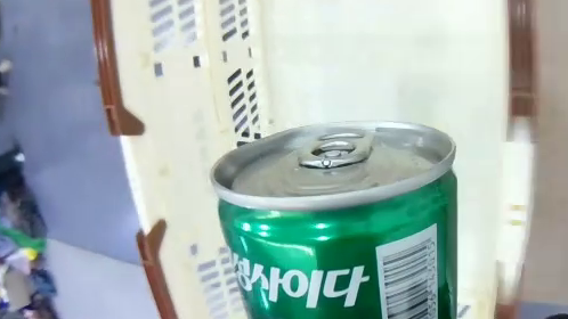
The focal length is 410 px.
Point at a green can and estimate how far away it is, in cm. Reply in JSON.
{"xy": [337, 212], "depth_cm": 8.2}
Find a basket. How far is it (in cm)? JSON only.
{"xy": [243, 31], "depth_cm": 36.5}
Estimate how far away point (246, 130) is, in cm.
38.6
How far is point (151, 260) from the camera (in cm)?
27.7
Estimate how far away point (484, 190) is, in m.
0.375
